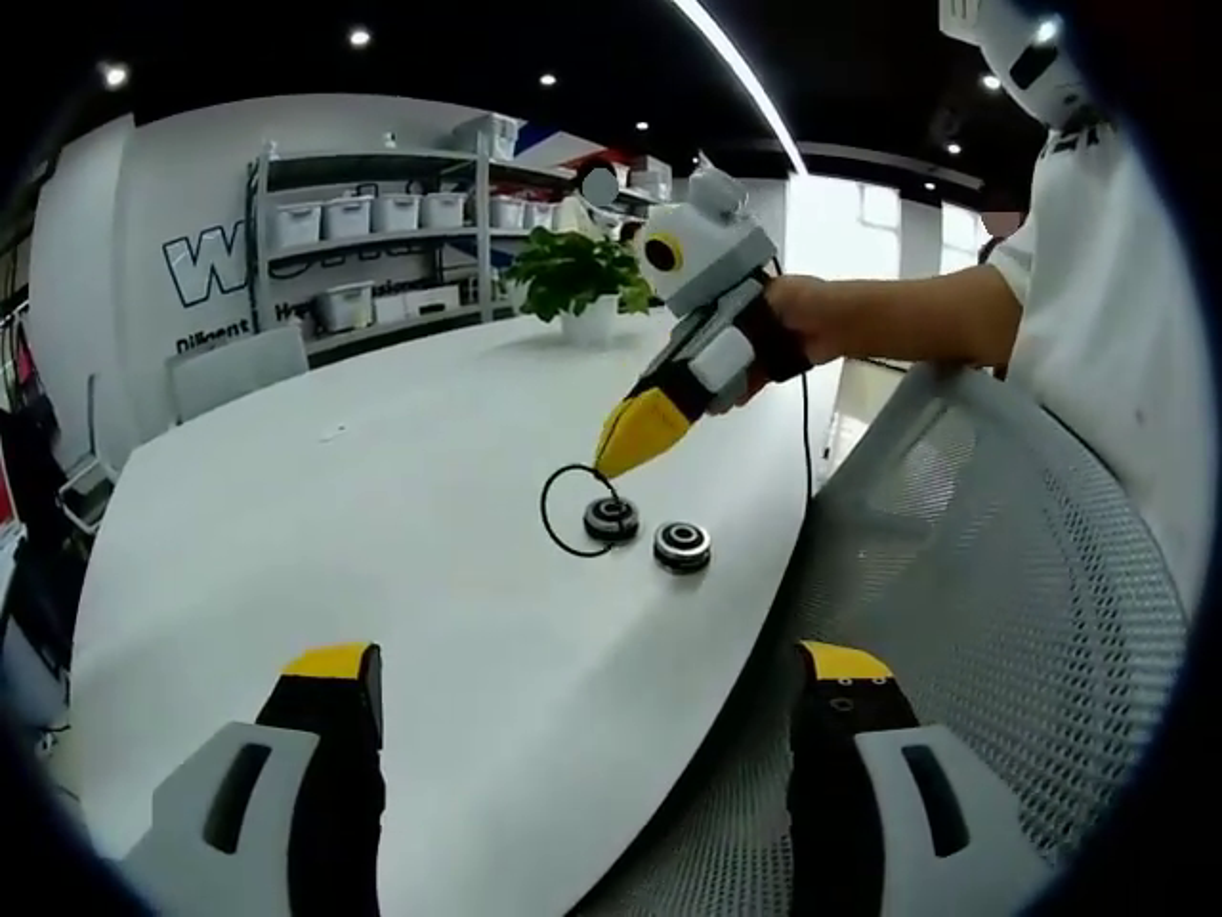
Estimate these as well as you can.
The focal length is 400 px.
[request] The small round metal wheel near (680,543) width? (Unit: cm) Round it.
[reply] 4 cm.
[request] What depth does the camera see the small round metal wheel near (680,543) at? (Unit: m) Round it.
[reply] 0.28 m.
